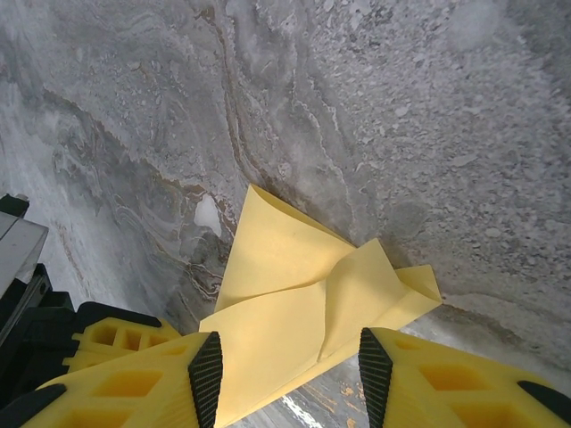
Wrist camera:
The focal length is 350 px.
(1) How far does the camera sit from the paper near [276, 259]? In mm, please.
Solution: 138 mm
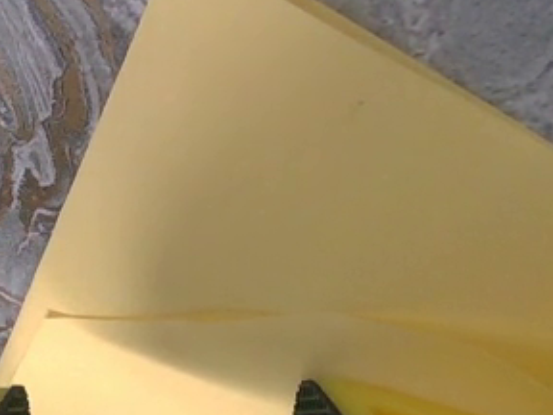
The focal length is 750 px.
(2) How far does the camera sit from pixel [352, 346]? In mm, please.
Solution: 91 mm
